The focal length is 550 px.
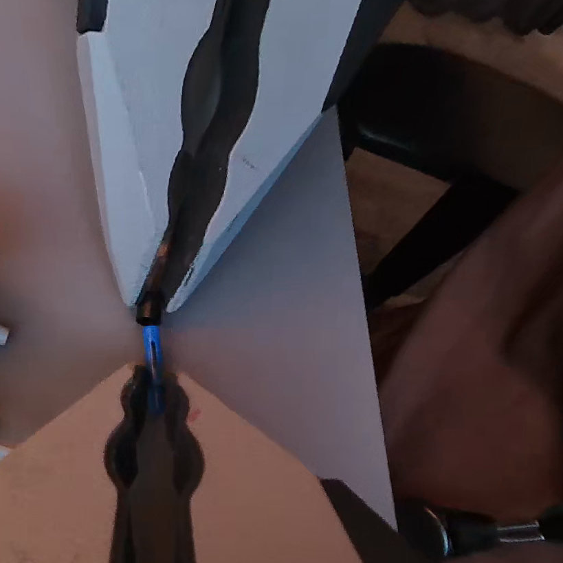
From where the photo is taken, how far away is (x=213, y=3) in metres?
0.140

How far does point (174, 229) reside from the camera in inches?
6.47

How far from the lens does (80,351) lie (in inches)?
5.79

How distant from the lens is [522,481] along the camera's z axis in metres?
0.235

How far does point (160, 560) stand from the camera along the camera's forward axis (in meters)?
0.131
